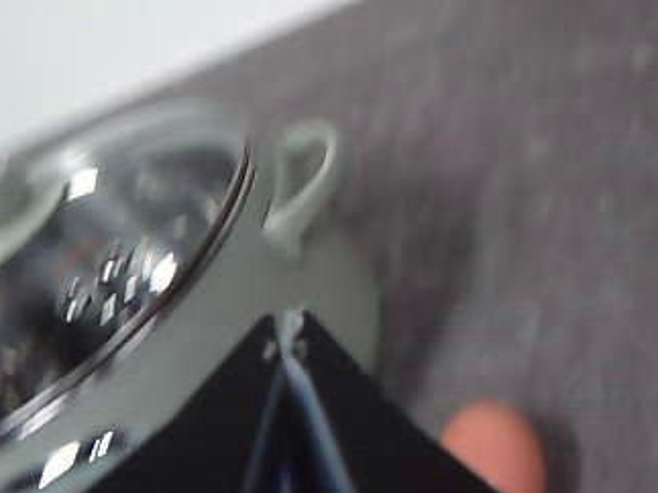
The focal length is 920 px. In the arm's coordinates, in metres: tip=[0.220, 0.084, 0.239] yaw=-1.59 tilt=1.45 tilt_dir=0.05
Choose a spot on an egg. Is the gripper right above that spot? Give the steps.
Egg: at (502, 455)
Spot straight below the gripper: below the picture
Gap right in the picture ≈ -0.016 m
Gap up in the picture ≈ 0.143 m
Picture right, in the arm's axes = (cos(yaw), sin(yaw)) = (cos(-1.59), sin(-1.59)) = (-0.019, -1.000)
Picture up, in the arm's axes = (-sin(yaw), cos(yaw)) = (1.000, -0.019)
Move = gap right × picture right + gap up × picture up = -0.016 × (-0.019, -1.000) + 0.143 × (1.000, -0.019) = (0.143, 0.013) m
Target = tip + move = (0.220, 0.084) + (0.143, 0.013) = (0.363, 0.097) m
Distance to move = √(0.143² + 0.013²) = 0.144 m
Lined up (within 0.02 m)? 0.144 ≥ 0.02, so no
